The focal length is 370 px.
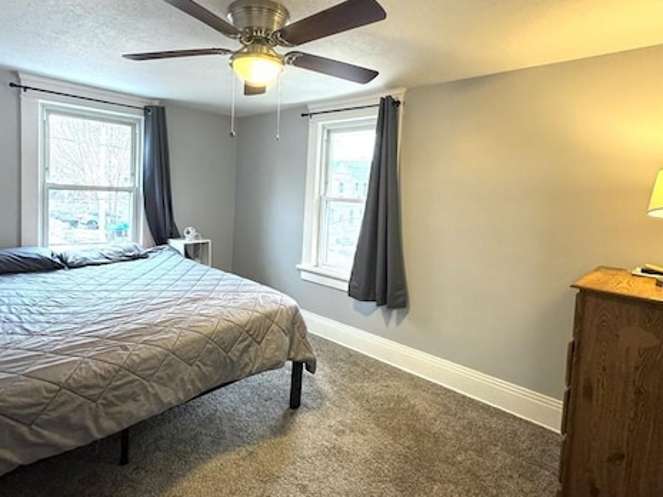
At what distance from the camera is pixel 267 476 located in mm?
1869

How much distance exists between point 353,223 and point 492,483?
6.99 feet

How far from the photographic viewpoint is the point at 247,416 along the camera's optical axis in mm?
2303

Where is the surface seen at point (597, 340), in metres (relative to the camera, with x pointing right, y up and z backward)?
(1.12, -0.38, -1.73)

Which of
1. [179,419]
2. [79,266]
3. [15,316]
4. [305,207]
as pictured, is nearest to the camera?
[15,316]

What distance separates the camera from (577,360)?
1.78 meters

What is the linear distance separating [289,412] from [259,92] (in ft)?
6.37

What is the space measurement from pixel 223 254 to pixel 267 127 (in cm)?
160

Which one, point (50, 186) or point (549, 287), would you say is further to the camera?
point (50, 186)

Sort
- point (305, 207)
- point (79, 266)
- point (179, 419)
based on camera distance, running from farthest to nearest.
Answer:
point (305, 207)
point (79, 266)
point (179, 419)

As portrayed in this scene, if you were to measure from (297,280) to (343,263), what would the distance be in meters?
0.54

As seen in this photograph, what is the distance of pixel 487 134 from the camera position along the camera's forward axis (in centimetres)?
258

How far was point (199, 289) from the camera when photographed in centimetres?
240

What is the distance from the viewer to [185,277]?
265cm

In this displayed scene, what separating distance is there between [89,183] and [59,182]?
0.78ft

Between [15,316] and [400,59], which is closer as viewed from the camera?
[15,316]

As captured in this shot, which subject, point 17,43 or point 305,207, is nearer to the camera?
point 17,43

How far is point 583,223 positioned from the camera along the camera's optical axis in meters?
2.31

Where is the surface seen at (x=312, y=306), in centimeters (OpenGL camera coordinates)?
(-22, -56, -379)

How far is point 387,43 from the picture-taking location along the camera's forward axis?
2.02m

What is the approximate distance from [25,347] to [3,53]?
83.0 inches

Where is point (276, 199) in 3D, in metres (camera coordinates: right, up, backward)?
(-0.62, 0.55, -3.97)

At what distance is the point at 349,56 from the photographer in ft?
7.25
